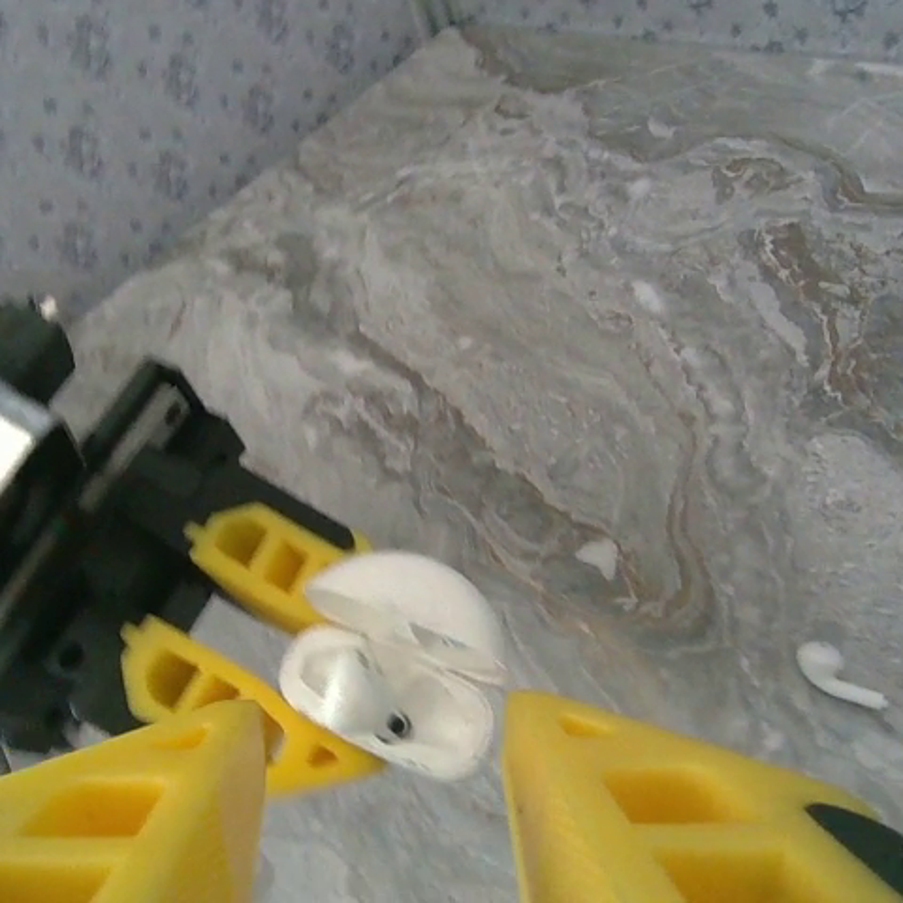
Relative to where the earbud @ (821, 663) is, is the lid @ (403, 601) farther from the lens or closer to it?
closer
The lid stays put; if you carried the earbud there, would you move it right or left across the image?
left
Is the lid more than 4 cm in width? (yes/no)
no
